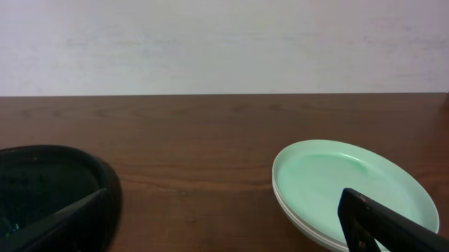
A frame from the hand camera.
which is nearer, the point at x=398, y=240 or the point at x=107, y=80
Answer: the point at x=398, y=240
If I'm looking through this camera, how far away is the point at x=376, y=240? No need to be exact. Don't use digits.
Answer: eight centimetres
The point at x=295, y=121 and the point at x=16, y=109: which of them is farther from the lens?
Answer: the point at x=16, y=109
Checking: how far is the point at x=107, y=80 from the point at x=398, y=240? No need to be exact. Don't use digits.
Answer: sixty-eight centimetres
What's the camera's distance to the point at x=247, y=15? No need to be exact. Don't use digits.
Answer: fifty-two centimetres
camera to the point at x=383, y=55 distance pls
No need to be exact. Don't use digits.
Answer: fifty-five centimetres
